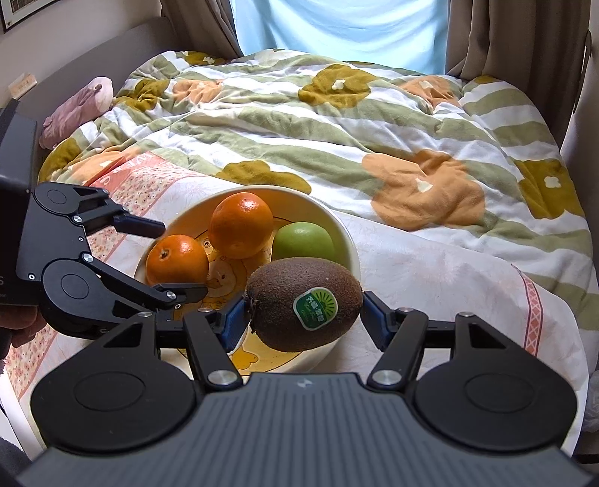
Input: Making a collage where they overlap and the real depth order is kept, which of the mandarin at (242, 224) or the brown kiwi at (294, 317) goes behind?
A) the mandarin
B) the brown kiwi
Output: A
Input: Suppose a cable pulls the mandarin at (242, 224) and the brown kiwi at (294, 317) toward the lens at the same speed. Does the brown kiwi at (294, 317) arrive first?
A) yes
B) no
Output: A
